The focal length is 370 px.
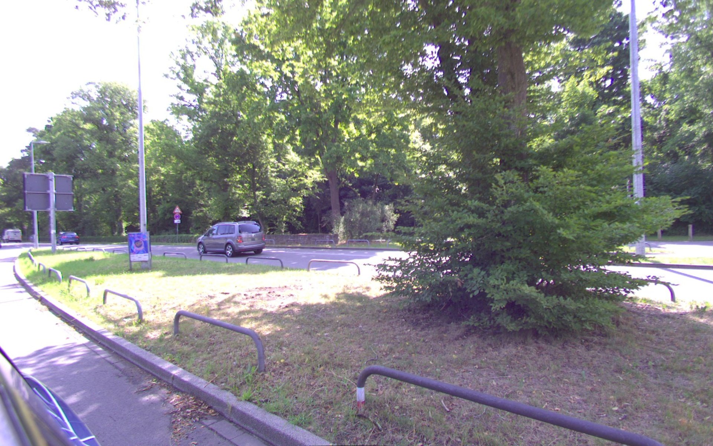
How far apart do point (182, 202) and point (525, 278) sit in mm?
40683

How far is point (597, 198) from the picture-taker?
4150mm

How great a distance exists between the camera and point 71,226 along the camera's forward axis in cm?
6456

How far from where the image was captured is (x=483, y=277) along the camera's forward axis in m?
4.68

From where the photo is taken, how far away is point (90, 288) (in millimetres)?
8638

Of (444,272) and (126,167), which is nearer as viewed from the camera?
(444,272)

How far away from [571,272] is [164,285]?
8.12m

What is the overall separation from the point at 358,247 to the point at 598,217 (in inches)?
751

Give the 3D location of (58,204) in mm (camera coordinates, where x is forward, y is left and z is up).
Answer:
(23187, 18340, 1046)

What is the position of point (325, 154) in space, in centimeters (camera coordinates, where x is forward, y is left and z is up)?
(2416, 167, 429)

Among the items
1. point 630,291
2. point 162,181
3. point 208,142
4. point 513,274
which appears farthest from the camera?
point 162,181

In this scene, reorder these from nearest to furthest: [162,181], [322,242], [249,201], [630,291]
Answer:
[630,291], [322,242], [249,201], [162,181]

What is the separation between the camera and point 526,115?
12.8 ft

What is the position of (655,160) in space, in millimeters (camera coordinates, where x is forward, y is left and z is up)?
(3964, -3254, 640)

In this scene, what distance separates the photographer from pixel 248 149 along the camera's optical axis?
28.7 meters

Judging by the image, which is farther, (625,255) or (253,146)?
(253,146)

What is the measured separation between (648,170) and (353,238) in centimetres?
2253

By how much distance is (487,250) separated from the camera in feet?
15.0

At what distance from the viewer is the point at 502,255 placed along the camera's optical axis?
430cm

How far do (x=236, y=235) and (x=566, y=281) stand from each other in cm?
1539

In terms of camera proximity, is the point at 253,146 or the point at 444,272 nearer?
the point at 444,272

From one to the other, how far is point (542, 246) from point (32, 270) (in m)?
15.8

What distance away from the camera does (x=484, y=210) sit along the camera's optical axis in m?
4.61
